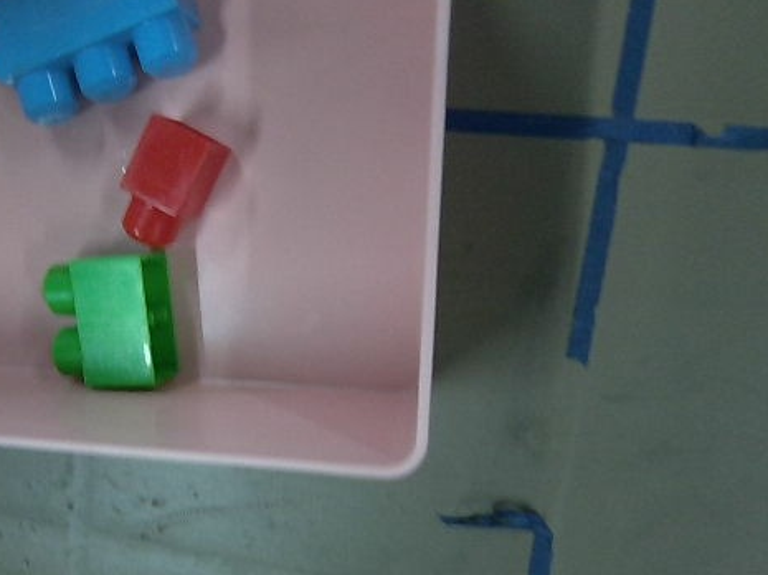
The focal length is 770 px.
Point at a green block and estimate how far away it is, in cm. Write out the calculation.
Location: (119, 346)
Endpoints: (103, 258), (117, 386)
Apparent size = √((117 - 103)² + (386 - 258)²) = 129 px
Actual size ≈ 6.1 cm
Distance from the camera = focal length · actual size / apparent size = 770 · 6.1 / 129 = 36.4 cm
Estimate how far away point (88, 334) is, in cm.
37.0
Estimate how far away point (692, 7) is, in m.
0.321
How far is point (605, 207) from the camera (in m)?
0.341
